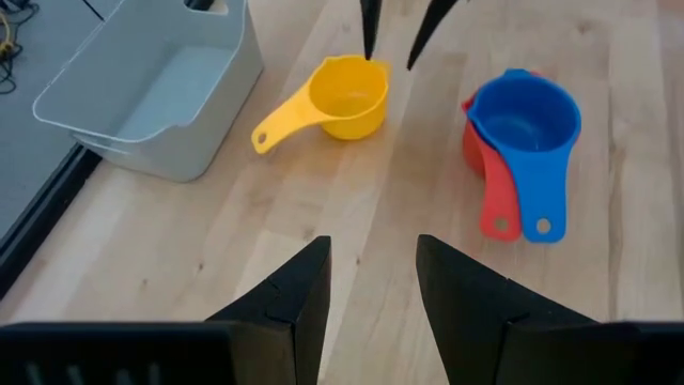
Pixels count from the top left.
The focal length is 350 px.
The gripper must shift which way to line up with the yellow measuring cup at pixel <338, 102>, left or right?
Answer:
Looks like left.
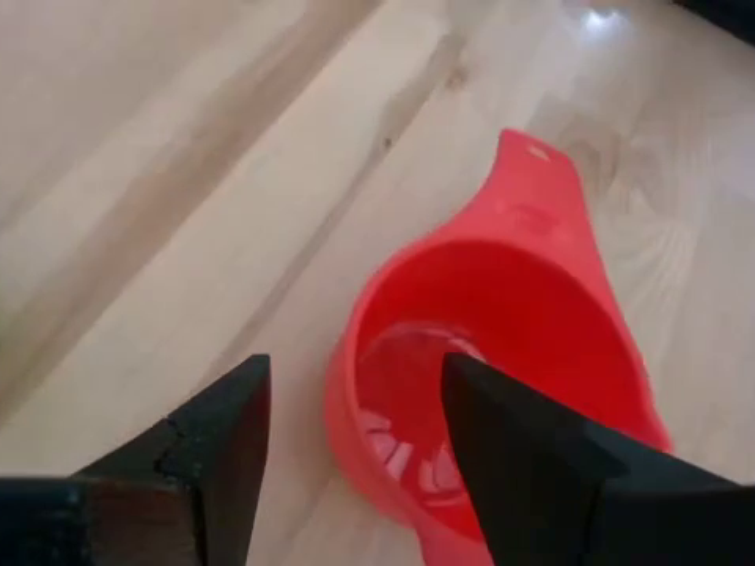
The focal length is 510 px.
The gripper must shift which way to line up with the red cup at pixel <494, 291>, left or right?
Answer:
Looks like right.
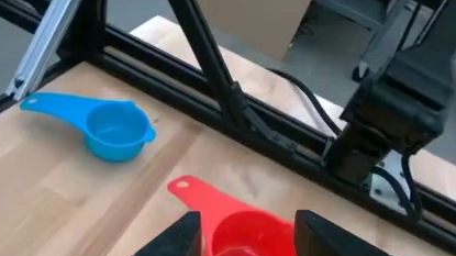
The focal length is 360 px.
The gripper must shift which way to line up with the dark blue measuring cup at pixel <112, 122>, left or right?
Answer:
Looks like left.
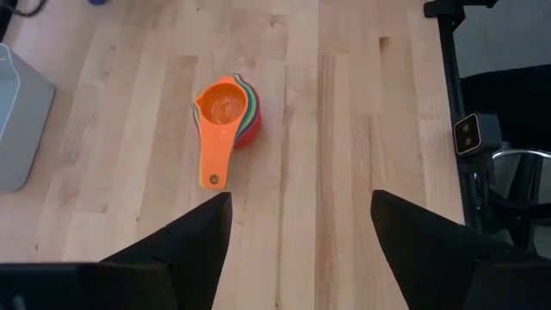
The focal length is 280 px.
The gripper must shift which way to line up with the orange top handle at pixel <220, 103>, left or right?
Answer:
Looks like left.
